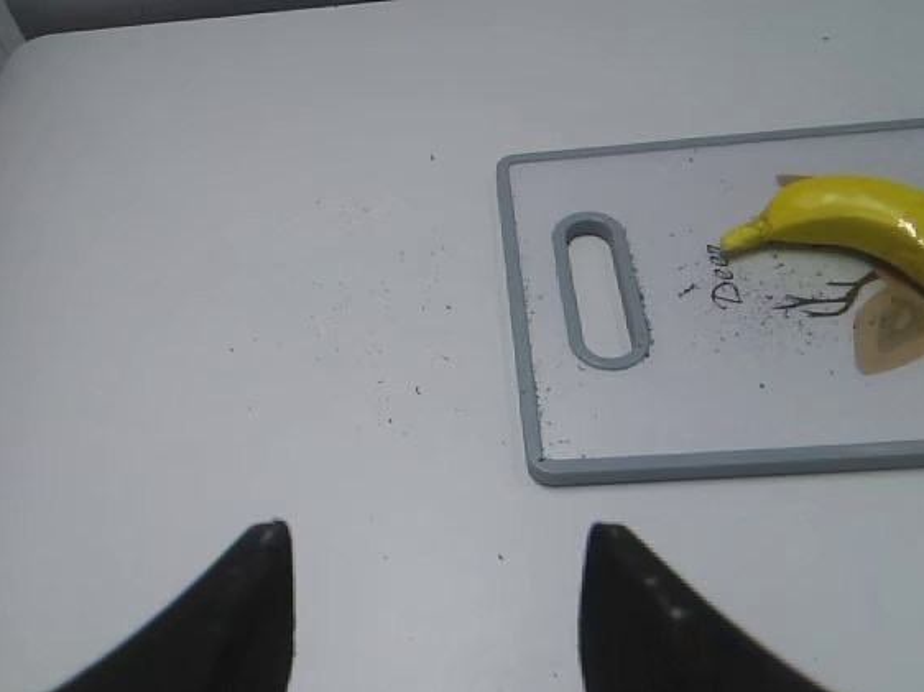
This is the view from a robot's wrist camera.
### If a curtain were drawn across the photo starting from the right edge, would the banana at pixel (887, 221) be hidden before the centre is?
yes

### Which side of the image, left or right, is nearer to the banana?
right

